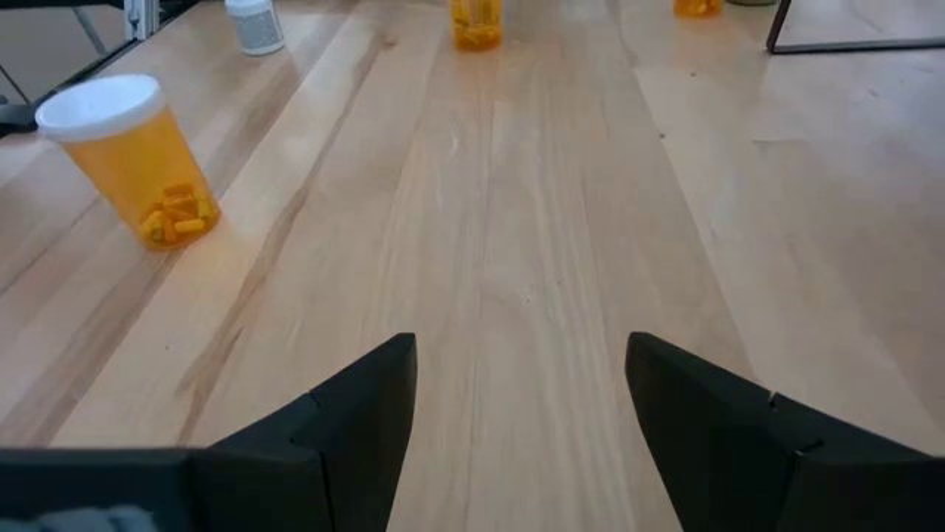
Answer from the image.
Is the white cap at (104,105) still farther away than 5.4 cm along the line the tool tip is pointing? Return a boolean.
true
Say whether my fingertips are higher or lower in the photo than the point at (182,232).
In the photo, the fingertips appear lower than the point at (182,232).
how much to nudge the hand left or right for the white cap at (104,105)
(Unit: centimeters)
Looks like 15.5 cm to the left.
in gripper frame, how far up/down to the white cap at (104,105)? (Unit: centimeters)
Go 5.0 cm up.
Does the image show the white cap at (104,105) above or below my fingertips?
In the image, the white cap at (104,105) is above the fingertips.
